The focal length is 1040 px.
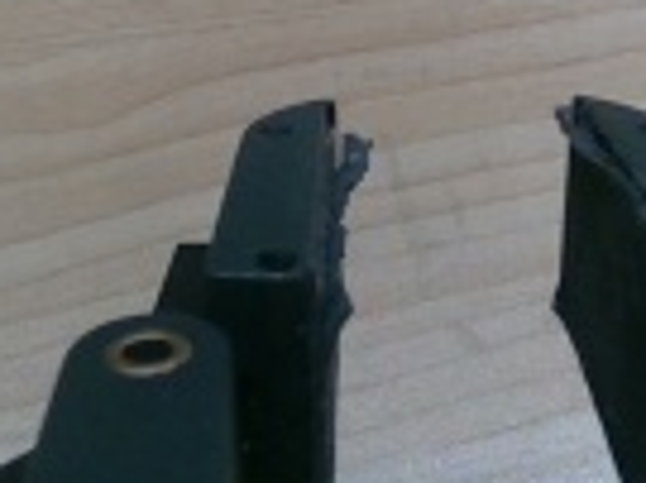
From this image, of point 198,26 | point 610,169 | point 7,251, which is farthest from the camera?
point 198,26

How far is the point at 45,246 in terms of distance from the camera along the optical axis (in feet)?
0.578

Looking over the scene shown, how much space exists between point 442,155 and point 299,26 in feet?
0.130

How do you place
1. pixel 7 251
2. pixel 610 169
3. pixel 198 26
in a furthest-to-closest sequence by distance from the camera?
1. pixel 198 26
2. pixel 7 251
3. pixel 610 169

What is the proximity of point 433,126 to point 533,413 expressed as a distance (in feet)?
0.182

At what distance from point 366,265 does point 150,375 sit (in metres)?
0.105

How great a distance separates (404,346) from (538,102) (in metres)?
0.056

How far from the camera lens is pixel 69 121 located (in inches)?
7.41

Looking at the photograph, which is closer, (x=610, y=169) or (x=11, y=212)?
(x=610, y=169)

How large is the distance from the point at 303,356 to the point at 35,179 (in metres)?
0.115

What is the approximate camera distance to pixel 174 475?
0.063 metres

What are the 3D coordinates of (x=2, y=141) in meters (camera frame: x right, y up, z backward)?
(-0.057, 0.018, -0.186)

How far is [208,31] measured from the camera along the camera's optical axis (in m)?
0.199

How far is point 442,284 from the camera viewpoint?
0.174 meters

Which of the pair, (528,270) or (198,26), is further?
(198,26)

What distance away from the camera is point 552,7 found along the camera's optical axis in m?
0.204

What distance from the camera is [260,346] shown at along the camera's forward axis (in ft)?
0.261

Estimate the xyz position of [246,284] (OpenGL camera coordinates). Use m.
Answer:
(-0.006, -0.003, -0.078)

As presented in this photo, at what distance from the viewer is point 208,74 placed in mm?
194

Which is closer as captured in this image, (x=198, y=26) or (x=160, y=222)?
(x=160, y=222)

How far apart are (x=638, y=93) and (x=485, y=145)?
3.3 centimetres

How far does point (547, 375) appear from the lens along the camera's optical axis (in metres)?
0.167

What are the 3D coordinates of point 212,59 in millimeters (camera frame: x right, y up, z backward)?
(-21, 35, -196)
